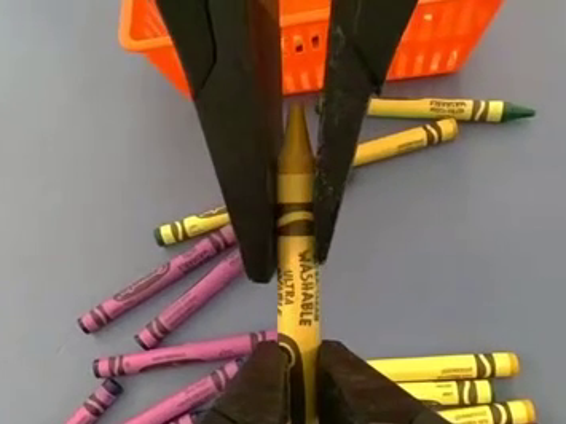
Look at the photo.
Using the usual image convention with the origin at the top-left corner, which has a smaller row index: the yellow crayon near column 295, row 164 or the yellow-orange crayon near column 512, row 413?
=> the yellow crayon
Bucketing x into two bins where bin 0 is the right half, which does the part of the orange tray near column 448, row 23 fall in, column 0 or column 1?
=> column 0
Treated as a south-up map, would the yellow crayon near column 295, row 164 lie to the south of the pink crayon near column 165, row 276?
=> yes
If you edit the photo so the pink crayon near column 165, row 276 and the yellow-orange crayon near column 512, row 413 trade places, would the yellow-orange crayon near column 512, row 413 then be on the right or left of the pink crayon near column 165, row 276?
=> left
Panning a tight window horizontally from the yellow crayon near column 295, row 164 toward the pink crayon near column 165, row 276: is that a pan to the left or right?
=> left
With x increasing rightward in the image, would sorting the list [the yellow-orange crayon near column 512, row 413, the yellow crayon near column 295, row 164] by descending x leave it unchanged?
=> yes
